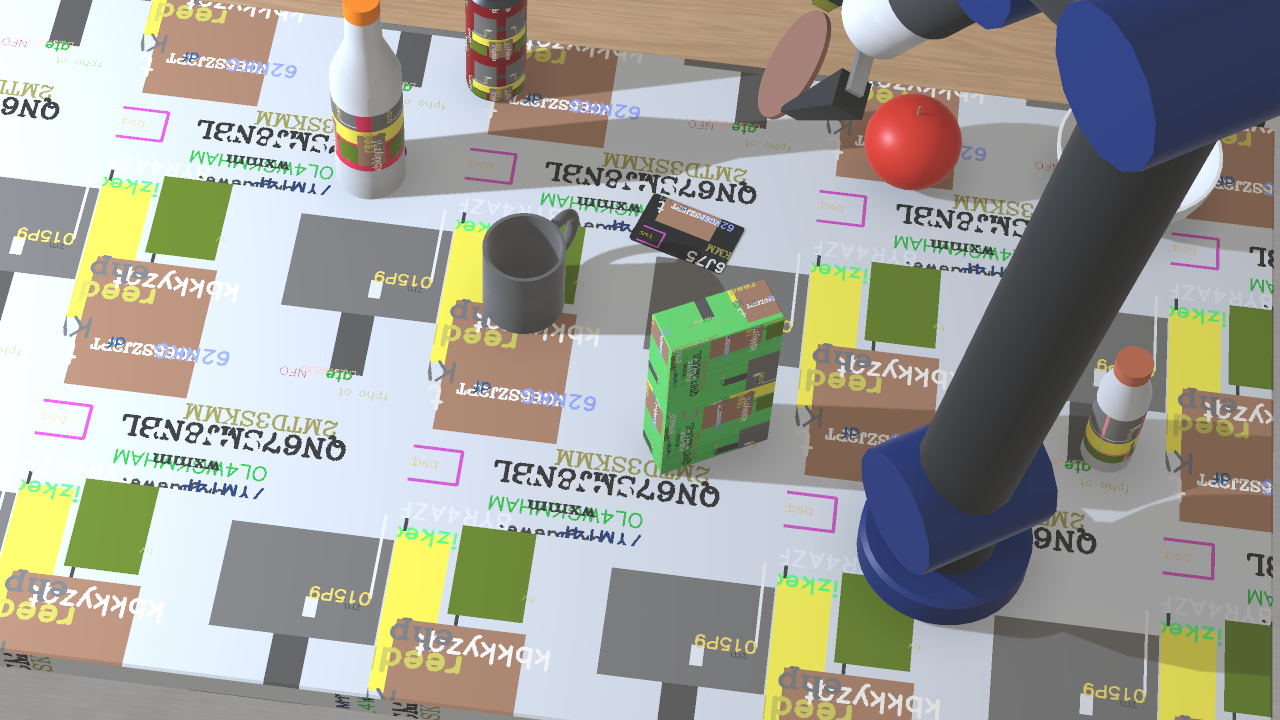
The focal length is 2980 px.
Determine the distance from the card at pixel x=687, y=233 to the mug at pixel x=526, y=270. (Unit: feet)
0.5
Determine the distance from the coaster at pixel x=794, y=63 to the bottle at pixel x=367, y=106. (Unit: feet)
1.3
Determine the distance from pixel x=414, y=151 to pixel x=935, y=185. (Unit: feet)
1.5
